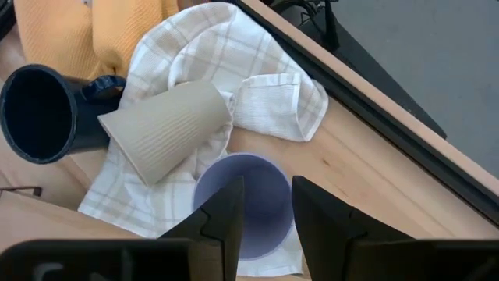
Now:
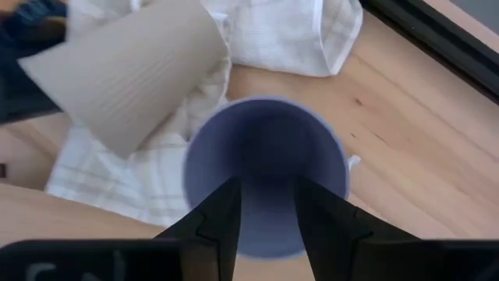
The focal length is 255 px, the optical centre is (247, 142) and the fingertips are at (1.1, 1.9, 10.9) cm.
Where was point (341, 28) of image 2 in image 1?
[313, 109]
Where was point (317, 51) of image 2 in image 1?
[294, 123]
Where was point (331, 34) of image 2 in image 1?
[306, 112]
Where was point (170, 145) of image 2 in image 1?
[182, 181]
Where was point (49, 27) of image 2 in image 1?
[111, 93]
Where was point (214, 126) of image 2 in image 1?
[216, 170]
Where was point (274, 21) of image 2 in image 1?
[266, 100]
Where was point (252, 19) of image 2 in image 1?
[250, 97]
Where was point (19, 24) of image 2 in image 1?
[92, 90]
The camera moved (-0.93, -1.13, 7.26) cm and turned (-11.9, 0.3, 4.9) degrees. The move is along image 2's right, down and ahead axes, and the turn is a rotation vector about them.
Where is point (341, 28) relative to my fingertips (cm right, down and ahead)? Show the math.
Match in image 1: (313, 109)
Lens distortion: small
Without the rotation = (313, 109) rotated by (11.9, -0.3, -4.9) degrees = (309, 47)
Parallax in x = 309 - 341 = -32 px
Pixels from centre = 309 - 247 = 62 px
Depth = (focal length × move right - pixels from centre × move ahead) / parallax = (255 × (-0.93) - 62 × 7.26) / (-32) = (-237.15 - 450.12) / (-32) = -687.27 / (-32) = 21.5 cm
Right of the camera = (x - centre x) × depth / focal length = (341 - 247) × 21.5 / 255 = 7.9 cm
Down from the camera = (y - centre y) × depth / focal length = (28 - 142) × 21.5 / 255 = -9.6 cm
Offset = (right, down, depth) - fingertips = (7.9, -9.6, 21.5) - (1.1, 1.9, 10.9) = (6.8, -11.5, 10.6) cm
Would the fingertips close on that exact spot? no
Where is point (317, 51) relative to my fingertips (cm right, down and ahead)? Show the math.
Match in image 1: (294, 123)
Lens distortion: small
Without the rotation = (294, 123) rotated by (11.9, -0.3, -4.9) degrees = (290, 64)
Parallax in x = 290 - 317 = -27 px
Pixels from centre = 290 - 247 = 43 px
Depth = (focal length × move right - pixels from centre × move ahead) / parallax = (255 × (-0.93) - 43 × 7.26) / (-27) = (-237.15 - 312.18) / (-27) = -549.33 / (-27) = 20.3 cm
Right of the camera = (x - centre x) × depth / focal length = (317 - 247) × 20.3 / 255 = 5.6 cm
Down from the camera = (y - centre y) × depth / focal length = (51 - 142) × 20.3 / 255 = -7.2 cm
Offset = (right, down, depth) - fingertips = (5.6, -7.2, 20.3) - (1.1, 1.9, 10.9) = (4.5, -9.1, 9.4) cm
Would the fingertips close on that exact spot? no
